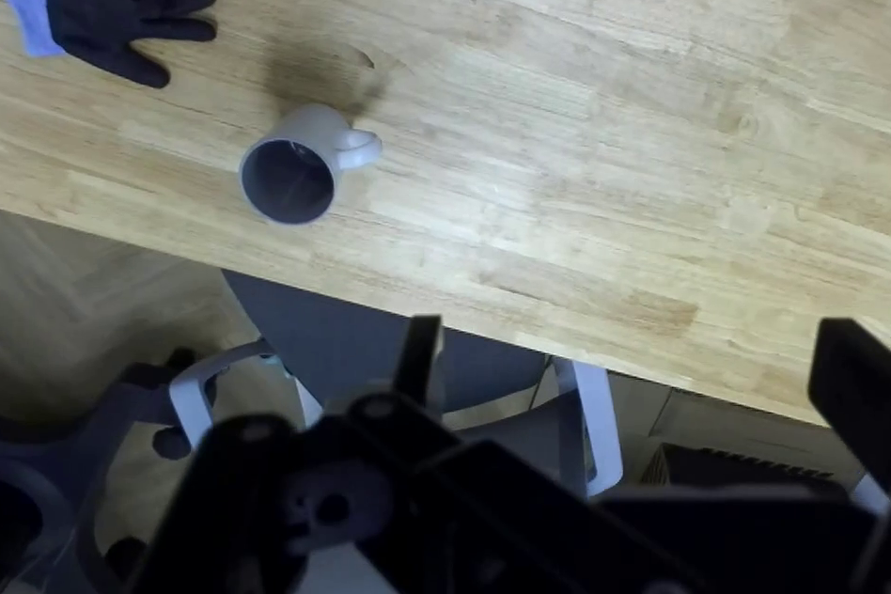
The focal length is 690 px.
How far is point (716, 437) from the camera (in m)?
1.808
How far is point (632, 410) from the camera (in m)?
1.751
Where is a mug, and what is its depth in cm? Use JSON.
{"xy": [313, 146], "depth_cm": 58.8}
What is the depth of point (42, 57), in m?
0.671
